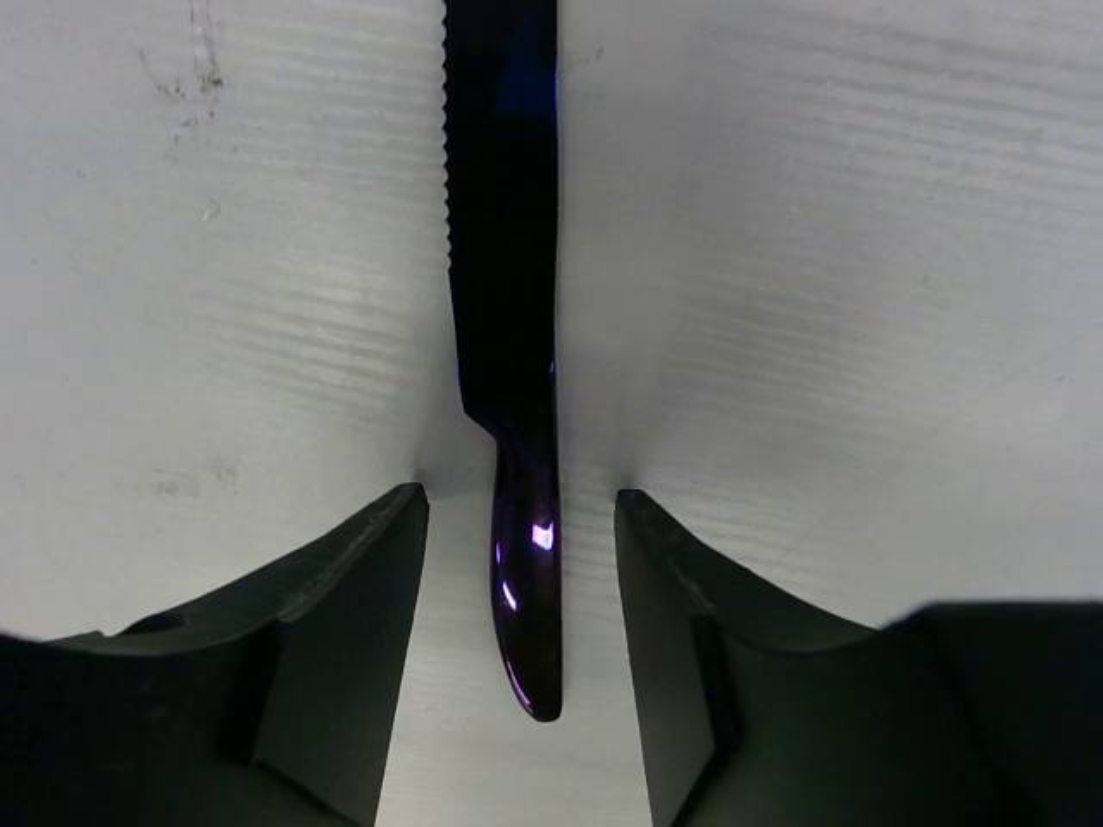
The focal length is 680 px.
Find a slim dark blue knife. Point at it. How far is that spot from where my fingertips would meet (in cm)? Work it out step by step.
Where the fingertips would meet: at (519, 501), depth ≈ 14.9 cm
Slim dark blue knife: at (500, 42), depth ≈ 10.2 cm
Forward = object depth − fingertip depth = 10.2 − 14.9 = -4.7 cm
Right of the fingertips ≈ -0.1 cm
Down from the fingertips ≈ -7.5 cm
Distance = √(forward² + right² + down²) = √((-4.7)² + (-0.1)² + (-7.5)²) = 8.9 cm
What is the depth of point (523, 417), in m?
0.138
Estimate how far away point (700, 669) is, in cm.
7.3
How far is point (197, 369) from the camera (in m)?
0.136
